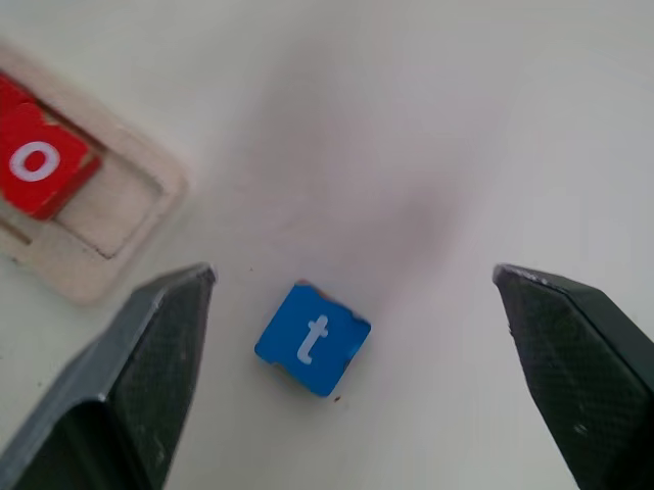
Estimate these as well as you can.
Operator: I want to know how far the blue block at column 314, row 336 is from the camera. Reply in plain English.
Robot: Somewhere near 13.9 cm.
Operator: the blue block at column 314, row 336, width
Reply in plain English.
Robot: About 3.0 cm.
